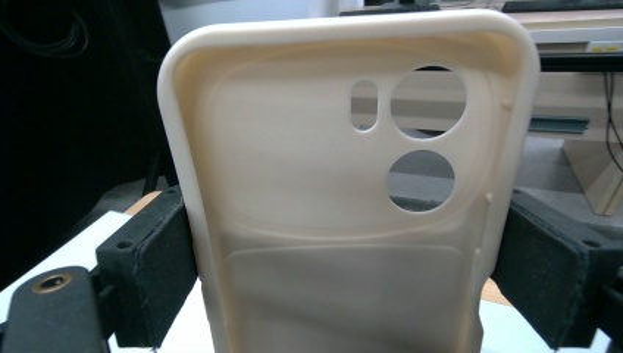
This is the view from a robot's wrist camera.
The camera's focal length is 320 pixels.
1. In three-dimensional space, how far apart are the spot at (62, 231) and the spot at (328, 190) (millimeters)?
They're about 1683 mm apart.
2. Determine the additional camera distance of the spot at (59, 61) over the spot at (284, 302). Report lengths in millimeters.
Around 1131 mm, I think.
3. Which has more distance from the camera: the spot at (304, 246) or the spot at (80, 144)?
The spot at (80, 144).
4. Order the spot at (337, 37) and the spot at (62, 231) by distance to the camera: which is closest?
It looks like the spot at (337, 37) is nearer.
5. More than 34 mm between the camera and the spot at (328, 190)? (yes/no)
yes
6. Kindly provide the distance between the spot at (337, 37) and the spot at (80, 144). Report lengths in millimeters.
Just about 1650 mm.
